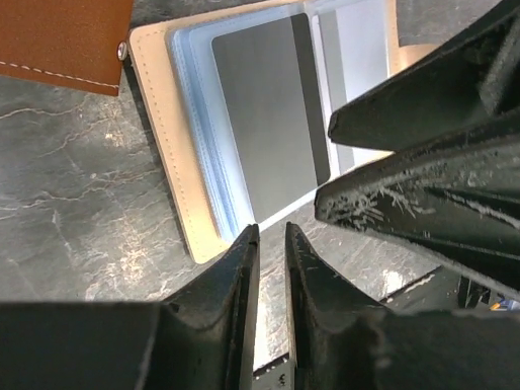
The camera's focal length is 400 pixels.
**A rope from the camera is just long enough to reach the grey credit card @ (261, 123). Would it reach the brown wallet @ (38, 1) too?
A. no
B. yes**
B. yes

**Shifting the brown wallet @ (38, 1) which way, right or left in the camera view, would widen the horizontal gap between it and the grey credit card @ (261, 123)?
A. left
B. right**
A. left

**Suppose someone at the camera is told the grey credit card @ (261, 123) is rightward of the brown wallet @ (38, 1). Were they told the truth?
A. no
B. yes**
B. yes

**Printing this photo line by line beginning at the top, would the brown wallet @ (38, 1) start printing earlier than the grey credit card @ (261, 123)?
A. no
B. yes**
B. yes

